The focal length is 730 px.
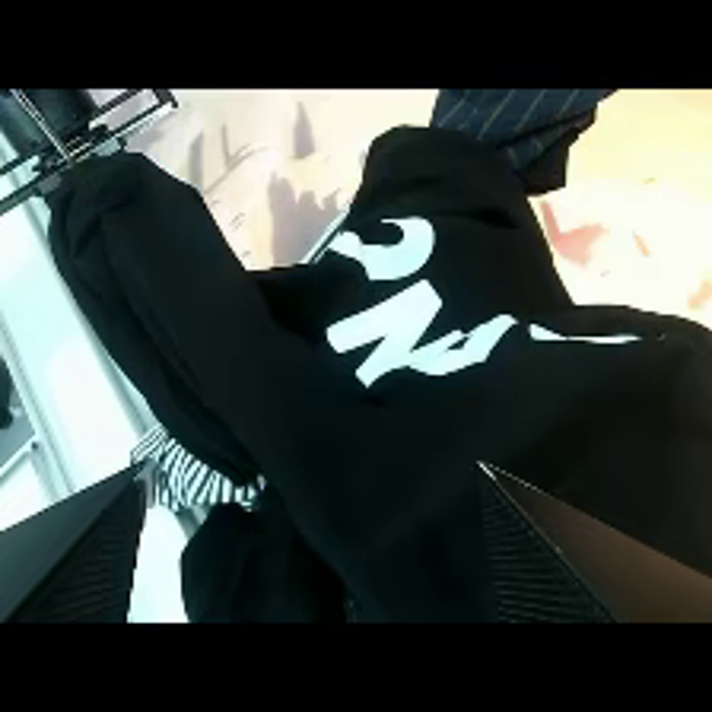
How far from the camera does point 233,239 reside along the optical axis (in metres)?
0.614

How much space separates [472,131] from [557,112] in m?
0.052

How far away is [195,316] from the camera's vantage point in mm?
310

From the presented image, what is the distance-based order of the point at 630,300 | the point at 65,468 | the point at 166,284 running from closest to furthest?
the point at 166,284 → the point at 630,300 → the point at 65,468

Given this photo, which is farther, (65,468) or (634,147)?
(65,468)

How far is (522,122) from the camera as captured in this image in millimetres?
457

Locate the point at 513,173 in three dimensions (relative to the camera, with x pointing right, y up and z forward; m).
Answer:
(0.129, 0.139, 0.458)

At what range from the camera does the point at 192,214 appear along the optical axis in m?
0.328

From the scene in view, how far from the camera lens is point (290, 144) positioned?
612 mm

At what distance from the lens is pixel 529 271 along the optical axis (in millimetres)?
369

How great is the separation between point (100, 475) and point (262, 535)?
0.195 metres

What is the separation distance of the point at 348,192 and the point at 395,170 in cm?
12.5

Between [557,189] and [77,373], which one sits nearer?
[557,189]

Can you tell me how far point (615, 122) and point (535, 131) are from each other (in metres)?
0.057

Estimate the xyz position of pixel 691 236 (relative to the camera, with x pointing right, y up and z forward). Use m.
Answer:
(0.227, 0.094, 0.433)

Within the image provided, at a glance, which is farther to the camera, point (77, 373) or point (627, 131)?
point (77, 373)

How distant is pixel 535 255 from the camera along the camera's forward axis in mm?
381

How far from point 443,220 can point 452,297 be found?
56mm

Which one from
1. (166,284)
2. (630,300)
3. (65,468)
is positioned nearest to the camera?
(166,284)

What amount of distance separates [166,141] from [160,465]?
330 mm

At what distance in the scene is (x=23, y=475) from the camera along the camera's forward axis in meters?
0.683

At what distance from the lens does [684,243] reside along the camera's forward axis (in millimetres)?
434

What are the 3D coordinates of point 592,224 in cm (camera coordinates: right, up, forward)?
(18.1, 10.9, 46.4)
